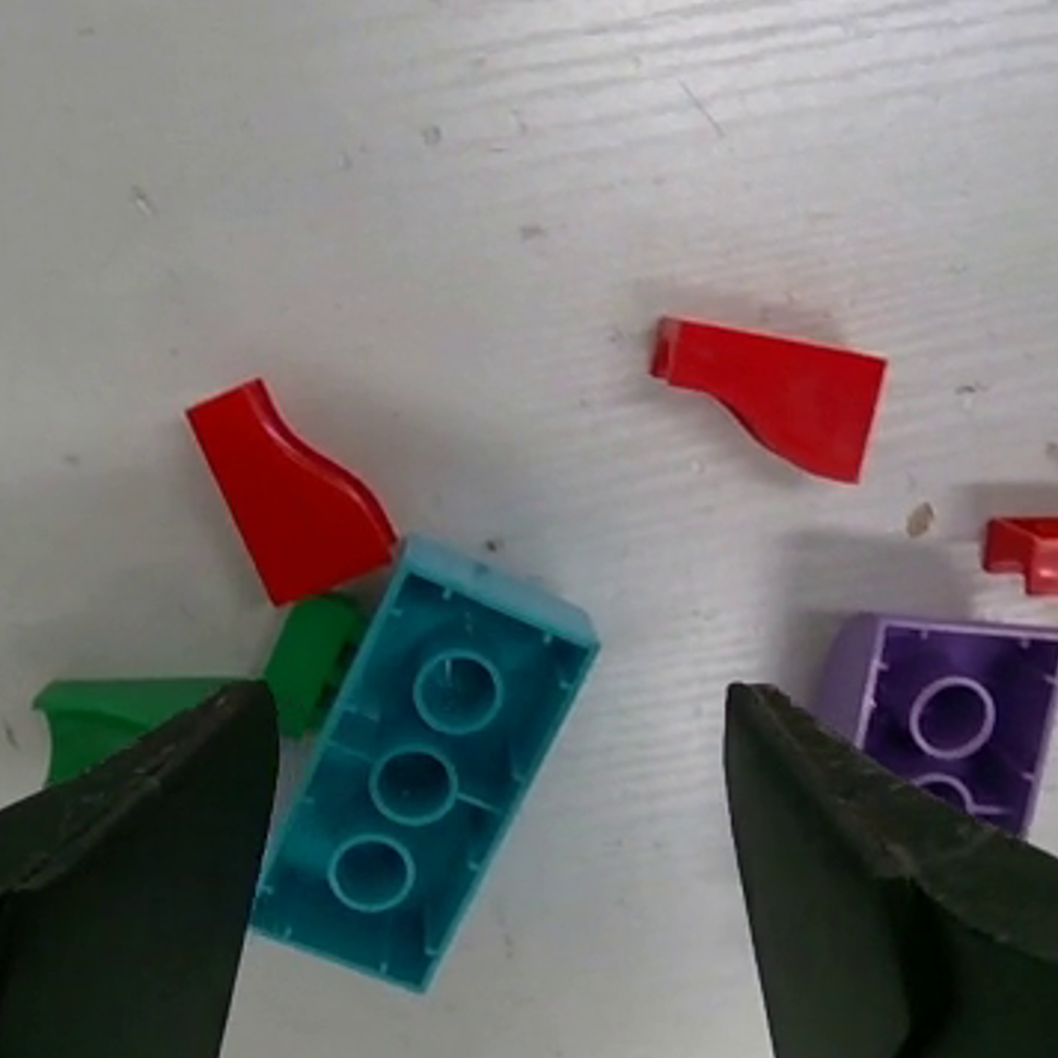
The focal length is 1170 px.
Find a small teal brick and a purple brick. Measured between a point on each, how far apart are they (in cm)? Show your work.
Small teal brick: pixel (465, 676), depth ~ 17.3 cm
Purple brick: pixel (949, 699), depth ~ 17.9 cm
Offset in the image plane ~ 7.5 cm
Depth offset = 17.9 - 17.3 = 0.6 cm
Distance = sqrt(offset in the image plane**2 + depth offset**2) = sqrt(7.5**2 + 0.6**2) = 7.5 cm
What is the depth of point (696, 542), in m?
0.19
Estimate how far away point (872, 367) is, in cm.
16.9
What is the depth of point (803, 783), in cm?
10.5
